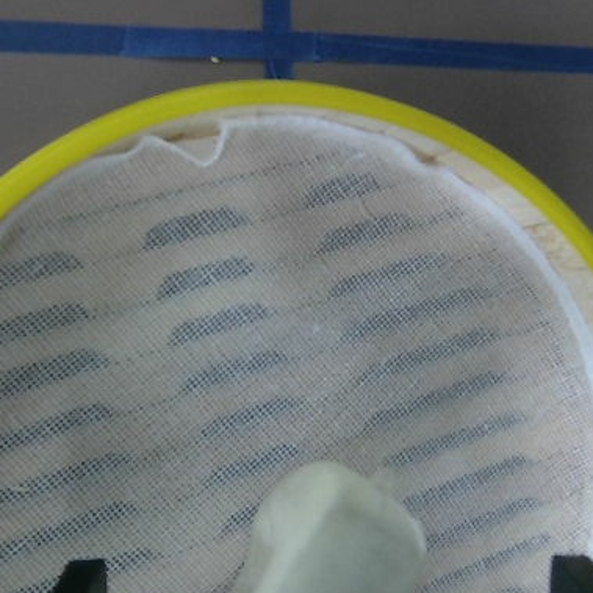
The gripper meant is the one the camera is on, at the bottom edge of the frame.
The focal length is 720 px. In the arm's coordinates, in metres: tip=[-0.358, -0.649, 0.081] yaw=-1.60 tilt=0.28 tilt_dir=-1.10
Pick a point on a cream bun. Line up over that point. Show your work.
Cream bun: at (310, 560)
Where the gripper would land: (268, 518)
Offset right in the image: about 0.010 m
Offset up in the image: about -0.011 m
Image right, in the arm's axes = (cos(yaw), sin(yaw)) = (cos(-1.60), sin(-1.60)) = (-0.029, -1.000)
Image up, in the arm's axes = (-sin(yaw), cos(yaw)) = (1.000, -0.029)
Move = offset right * image right + offset up * image up = 0.010 * (-0.029, -1.000) + (-0.011) * (1.000, -0.029) = (-0.011, -0.010) m
New position = tip + move = (-0.358, -0.649) + (-0.011, -0.010) = (-0.369, -0.659) m
Length of the move = sqrt((-0.011)^2 + (-0.010)^2) = 0.015 m
Already lined up (within 0.02 m)? 0.015 < 0.02, so yes
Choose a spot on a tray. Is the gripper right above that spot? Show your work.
Tray: at (263, 93)
Where the gripper would land: (268, 518)
Offset right in the image: about -0.007 m
Offset up in the image: about 0.114 m
Image right, in the arm's axes = (cos(yaw), sin(yaw)) = (cos(-1.60), sin(-1.60)) = (-0.029, -1.000)
Image up, in the arm's axes = (-sin(yaw), cos(yaw)) = (1.000, -0.029)
Move = offset right * image right + offset up * image up = -0.007 * (-0.029, -1.000) + 0.114 * (1.000, -0.029) = (0.114, 0.004) m
New position = tip + move = (-0.358, -0.649) + (0.114, 0.004) = (-0.244, -0.645) m
Length of the move = sqrt(0.114^2 + 0.004^2) = 0.114 m
Lined up (within 0.02 m)? 0.114 >= 0.02, so no
